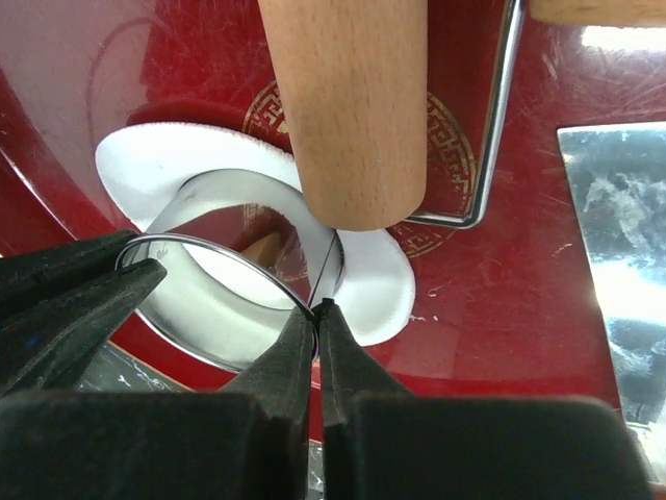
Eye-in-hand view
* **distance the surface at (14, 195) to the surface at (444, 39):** 17.5 cm.
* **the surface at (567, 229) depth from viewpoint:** 12.5 cm.
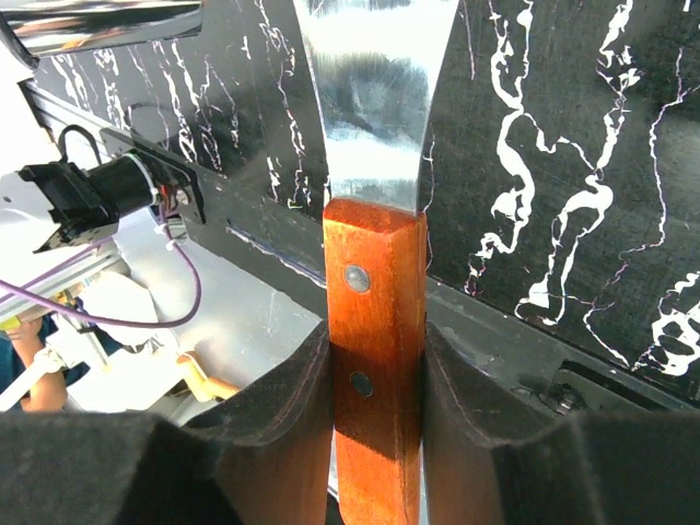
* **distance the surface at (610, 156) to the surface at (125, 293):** 89.0 cm.
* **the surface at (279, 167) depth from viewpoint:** 40.2 cm.
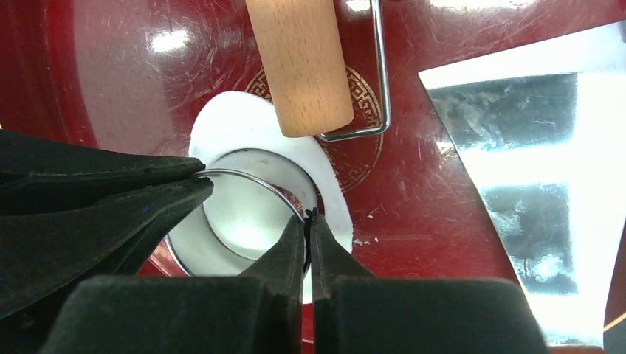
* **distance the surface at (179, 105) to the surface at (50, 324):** 10.5 cm.
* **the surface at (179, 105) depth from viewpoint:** 15.9 cm.
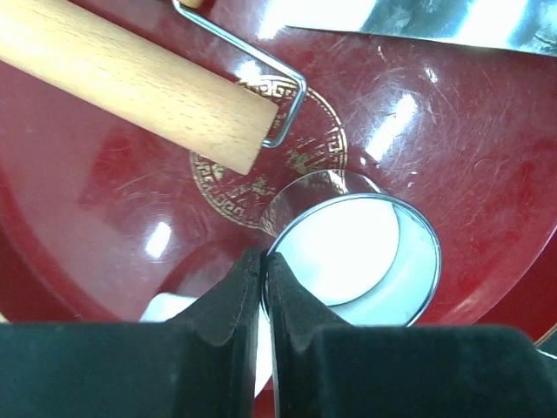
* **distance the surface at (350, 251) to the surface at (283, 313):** 7.2 cm.
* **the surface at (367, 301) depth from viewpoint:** 15.8 cm.
